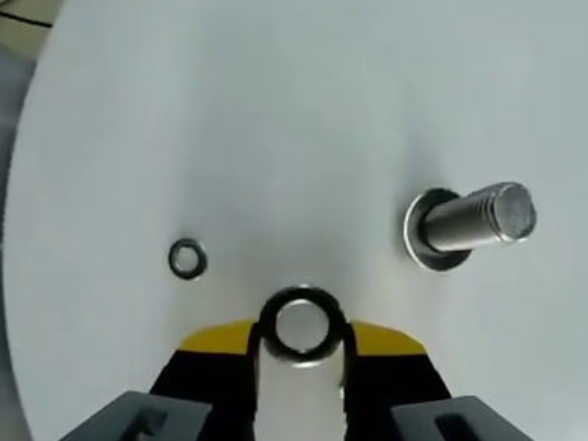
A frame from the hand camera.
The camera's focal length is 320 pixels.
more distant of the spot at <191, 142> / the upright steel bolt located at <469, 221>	spot at <191, 142>
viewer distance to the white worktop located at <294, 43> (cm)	15
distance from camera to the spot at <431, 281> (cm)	14
